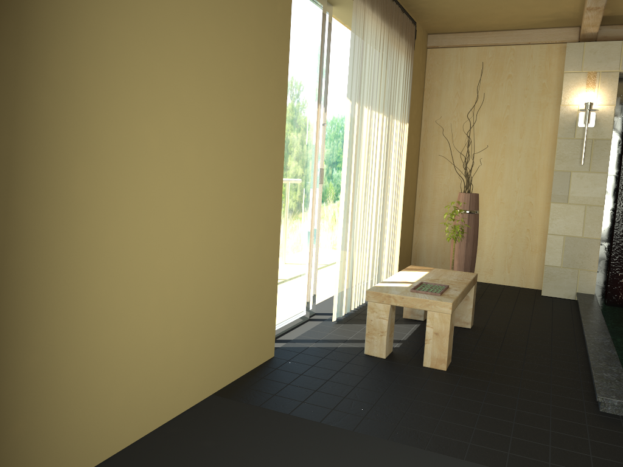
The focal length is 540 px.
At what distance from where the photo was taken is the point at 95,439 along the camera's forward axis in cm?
194

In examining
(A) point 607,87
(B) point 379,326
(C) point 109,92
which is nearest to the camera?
(C) point 109,92

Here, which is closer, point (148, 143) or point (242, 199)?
point (148, 143)

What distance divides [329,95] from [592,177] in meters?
3.82

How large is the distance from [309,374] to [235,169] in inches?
46.6

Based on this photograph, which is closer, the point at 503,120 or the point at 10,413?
the point at 10,413

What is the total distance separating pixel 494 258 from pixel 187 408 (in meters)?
4.22

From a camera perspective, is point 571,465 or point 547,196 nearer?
point 571,465

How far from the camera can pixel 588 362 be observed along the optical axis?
339 centimetres

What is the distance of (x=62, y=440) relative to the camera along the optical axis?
5.90 feet

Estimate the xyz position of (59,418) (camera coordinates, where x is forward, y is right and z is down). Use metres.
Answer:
(1.78, -0.83, 0.64)

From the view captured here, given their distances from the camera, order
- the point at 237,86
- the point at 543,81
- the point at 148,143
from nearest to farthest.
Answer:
1. the point at 148,143
2. the point at 237,86
3. the point at 543,81

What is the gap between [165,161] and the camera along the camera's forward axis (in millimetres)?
2145

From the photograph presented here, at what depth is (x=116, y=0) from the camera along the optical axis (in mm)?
1837

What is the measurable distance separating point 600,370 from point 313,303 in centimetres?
197

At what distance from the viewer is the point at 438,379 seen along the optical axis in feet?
9.73

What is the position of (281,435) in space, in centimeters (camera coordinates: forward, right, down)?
(225, -13, 88)

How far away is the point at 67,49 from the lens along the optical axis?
1676mm

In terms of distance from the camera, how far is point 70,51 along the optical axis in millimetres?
1688

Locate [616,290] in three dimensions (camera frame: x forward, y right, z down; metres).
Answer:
(5.06, 2.86, 0.61)

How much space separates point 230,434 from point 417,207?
4.28 meters

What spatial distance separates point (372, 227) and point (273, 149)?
1.81 metres

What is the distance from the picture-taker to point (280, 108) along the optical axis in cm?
298
